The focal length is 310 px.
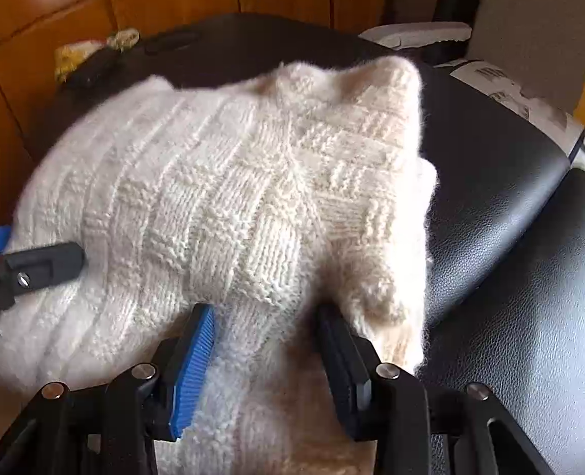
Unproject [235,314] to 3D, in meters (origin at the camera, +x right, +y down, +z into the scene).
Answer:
(-0.022, 0.030, 0.118)

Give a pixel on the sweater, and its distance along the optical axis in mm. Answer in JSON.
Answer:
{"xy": [220, 188], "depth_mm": 131}

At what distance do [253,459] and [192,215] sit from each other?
101 millimetres

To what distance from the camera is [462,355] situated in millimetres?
149

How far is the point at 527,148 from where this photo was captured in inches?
10.17

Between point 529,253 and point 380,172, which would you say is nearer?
point 380,172

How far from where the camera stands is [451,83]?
0.35 meters

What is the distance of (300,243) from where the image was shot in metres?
0.12

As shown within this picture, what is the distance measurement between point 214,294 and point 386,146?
10.1cm

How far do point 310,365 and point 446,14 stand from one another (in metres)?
1.13

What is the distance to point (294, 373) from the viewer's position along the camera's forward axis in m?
0.11

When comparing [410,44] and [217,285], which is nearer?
[217,285]

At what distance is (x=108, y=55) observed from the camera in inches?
18.05

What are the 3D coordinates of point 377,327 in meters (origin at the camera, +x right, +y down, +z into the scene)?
(0.031, 0.033, 0.107)

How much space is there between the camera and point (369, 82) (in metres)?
0.16

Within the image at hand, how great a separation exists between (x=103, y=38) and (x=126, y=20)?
0.08 m

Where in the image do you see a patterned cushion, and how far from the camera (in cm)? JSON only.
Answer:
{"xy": [517, 97], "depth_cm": 48.9}

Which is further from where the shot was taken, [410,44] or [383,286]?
[410,44]

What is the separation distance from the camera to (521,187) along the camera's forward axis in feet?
0.73
